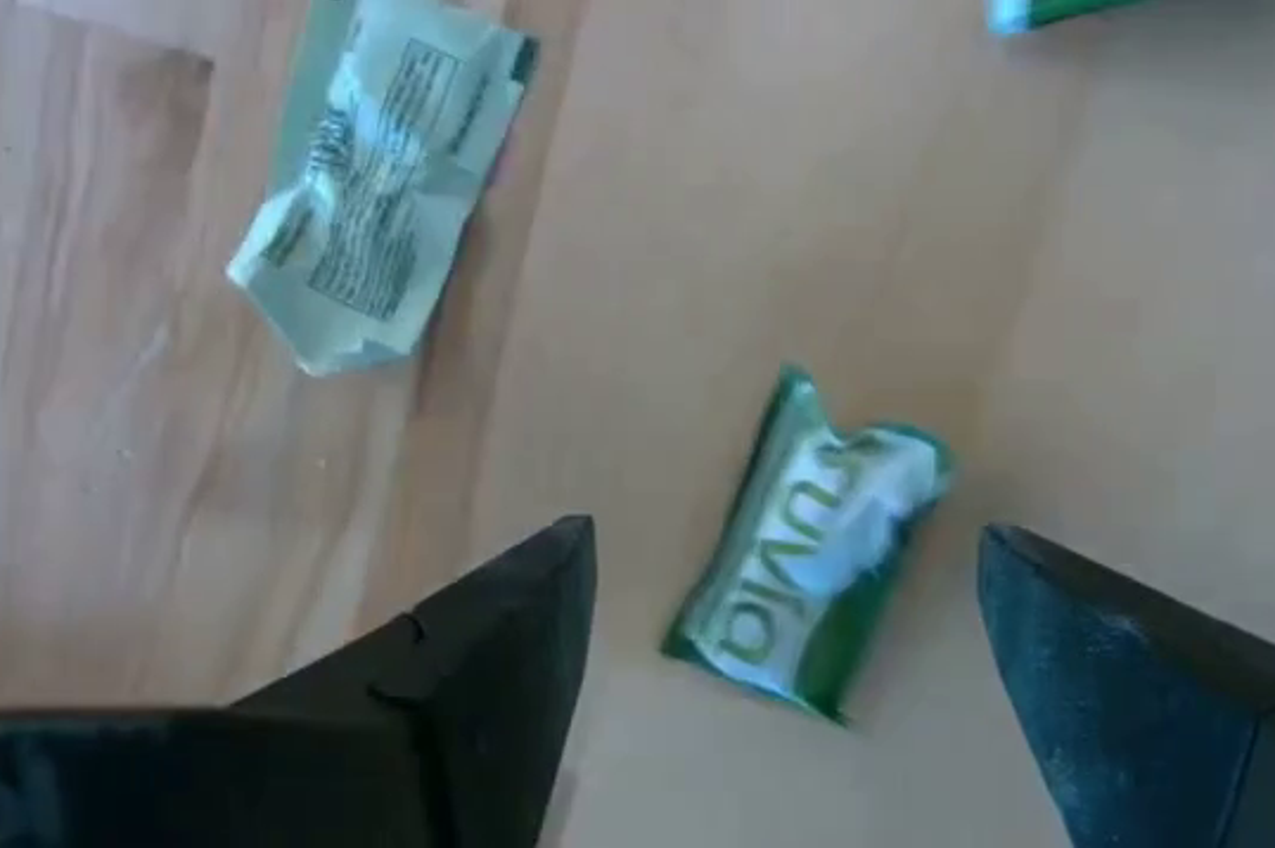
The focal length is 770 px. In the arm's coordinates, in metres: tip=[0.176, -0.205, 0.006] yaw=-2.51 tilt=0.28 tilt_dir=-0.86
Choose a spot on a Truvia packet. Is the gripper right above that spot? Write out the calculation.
Truvia packet: pixel (809, 576)
Where the gripper would land: (796, 548)
Offset right in the picture ≈ 0.002 m
Offset up in the picture ≈ -0.004 m
Picture right, in the arm's axes = (cos(yaw), sin(yaw)) = (cos(-2.51), sin(-2.51)) = (-0.807, -0.590)
Picture up, in the arm's axes = (-sin(yaw), cos(yaw)) = (0.590, -0.807)
Move = offset right × picture right + offset up × picture up = 0.002 × (-0.807, -0.590) + (-0.004) × (0.590, -0.807) = (-0.004, 0.002) m
Target = tip + move = (0.176, -0.205) + (-0.004, 0.002) = (0.172, -0.203) m
Length of the move = √((-0.004)² + 0.002²) = 0.004 m
Lined up (within 0.02 m)? 0.004 < 0.02, so yes
